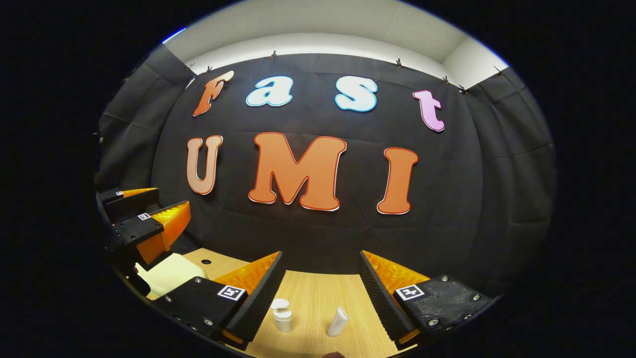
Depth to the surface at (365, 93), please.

Somewhere near 566 millimeters.

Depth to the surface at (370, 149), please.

Somewhere near 575 millimeters.

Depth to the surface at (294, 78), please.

Somewhere near 580 millimeters.

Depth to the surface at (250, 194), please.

Somewhere near 592 millimeters.

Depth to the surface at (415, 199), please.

Somewhere near 581 millimeters.

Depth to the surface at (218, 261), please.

Somewhere near 585 millimeters.

